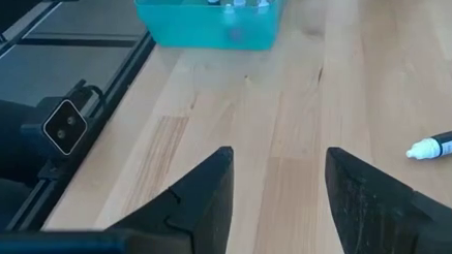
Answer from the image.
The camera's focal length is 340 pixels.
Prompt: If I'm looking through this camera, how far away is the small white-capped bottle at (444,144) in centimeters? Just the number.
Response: 29.4

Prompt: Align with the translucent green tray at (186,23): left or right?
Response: left

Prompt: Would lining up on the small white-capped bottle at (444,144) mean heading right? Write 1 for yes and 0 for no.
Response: 1

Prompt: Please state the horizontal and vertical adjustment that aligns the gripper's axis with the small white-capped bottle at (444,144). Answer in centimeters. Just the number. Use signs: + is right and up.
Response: [15.9, -7.6]

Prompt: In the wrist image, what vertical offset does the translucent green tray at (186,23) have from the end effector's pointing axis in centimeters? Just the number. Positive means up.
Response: 0.8

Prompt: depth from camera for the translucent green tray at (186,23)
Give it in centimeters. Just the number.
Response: 43.0

